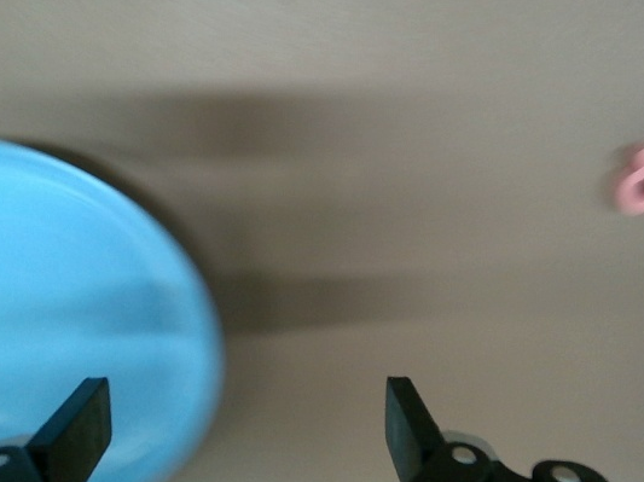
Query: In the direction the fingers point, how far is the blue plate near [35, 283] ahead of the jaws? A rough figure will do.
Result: 5 centimetres
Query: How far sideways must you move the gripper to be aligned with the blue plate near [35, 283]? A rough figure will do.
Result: 10 centimetres left
